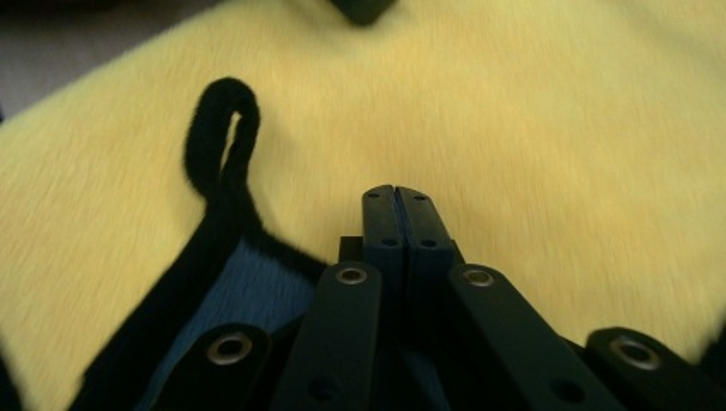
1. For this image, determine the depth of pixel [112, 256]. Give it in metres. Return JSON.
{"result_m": 0.094}
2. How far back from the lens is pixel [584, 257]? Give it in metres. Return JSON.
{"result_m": 0.113}
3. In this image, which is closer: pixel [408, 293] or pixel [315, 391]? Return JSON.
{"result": "pixel [315, 391]"}
